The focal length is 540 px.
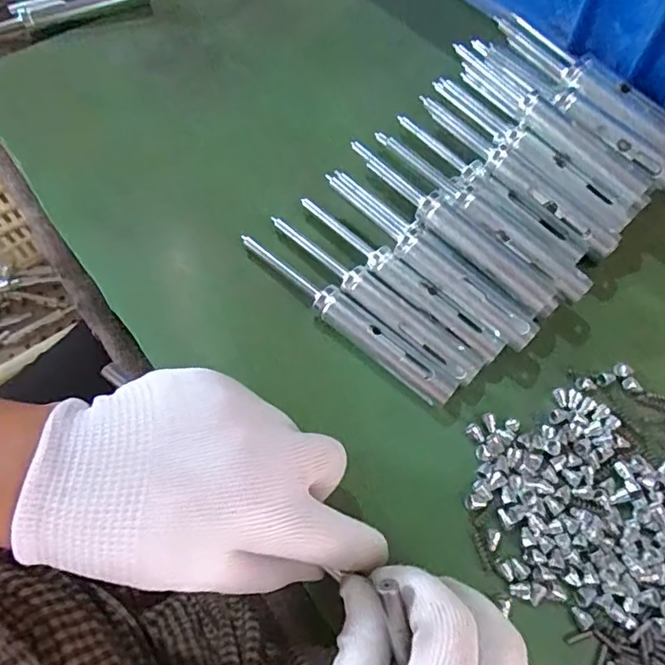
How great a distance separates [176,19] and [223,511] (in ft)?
1.217

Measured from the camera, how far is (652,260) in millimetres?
327

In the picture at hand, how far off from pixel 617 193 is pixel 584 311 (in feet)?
0.232

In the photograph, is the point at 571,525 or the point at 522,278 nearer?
the point at 571,525

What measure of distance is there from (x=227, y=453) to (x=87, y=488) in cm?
4.9

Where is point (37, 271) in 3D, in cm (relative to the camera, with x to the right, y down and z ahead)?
(-48.6, -10.2, 90.9)

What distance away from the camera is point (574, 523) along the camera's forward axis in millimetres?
265

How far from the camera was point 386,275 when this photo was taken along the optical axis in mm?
305

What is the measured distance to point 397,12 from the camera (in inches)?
16.31

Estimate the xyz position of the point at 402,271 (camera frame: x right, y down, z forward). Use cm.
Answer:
(3.9, -3.5, 30.3)

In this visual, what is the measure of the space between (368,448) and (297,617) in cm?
8.4

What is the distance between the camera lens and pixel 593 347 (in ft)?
1.003

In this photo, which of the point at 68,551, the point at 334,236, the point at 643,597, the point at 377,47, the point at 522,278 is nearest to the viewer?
the point at 68,551

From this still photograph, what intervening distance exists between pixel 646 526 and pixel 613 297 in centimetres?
12.8

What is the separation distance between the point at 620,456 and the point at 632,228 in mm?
146

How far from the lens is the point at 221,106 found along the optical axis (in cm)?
38.0

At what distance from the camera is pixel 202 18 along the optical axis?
0.404 meters

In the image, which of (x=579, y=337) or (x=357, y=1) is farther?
(x=357, y=1)

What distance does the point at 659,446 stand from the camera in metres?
0.281

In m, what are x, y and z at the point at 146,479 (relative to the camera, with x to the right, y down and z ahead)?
(-0.067, 0.053, 0.198)

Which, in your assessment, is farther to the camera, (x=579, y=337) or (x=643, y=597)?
(x=579, y=337)

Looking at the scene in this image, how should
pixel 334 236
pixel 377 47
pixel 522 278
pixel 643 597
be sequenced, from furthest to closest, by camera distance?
pixel 377 47 → pixel 334 236 → pixel 522 278 → pixel 643 597

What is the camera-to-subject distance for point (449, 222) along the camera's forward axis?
30.1 cm
